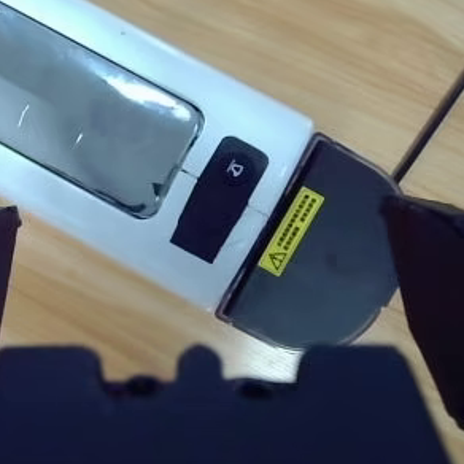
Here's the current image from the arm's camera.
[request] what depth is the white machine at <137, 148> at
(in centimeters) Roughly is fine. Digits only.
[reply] 19
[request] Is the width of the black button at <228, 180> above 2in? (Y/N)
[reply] N
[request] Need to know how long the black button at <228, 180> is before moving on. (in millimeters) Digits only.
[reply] 48
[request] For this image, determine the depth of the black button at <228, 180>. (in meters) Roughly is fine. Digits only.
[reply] 0.19
